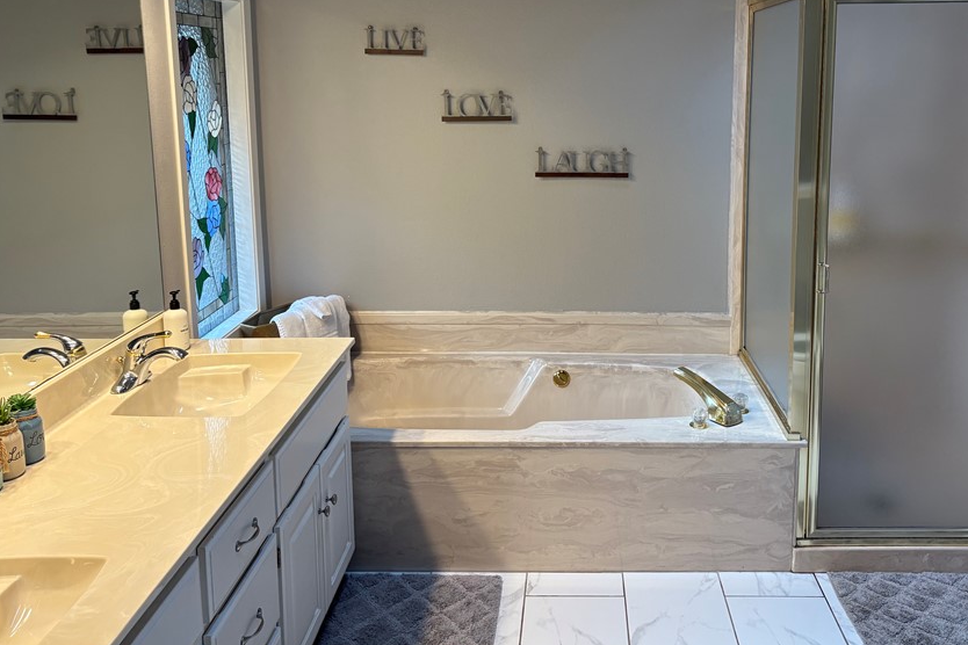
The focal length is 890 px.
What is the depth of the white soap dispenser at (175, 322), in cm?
265.6
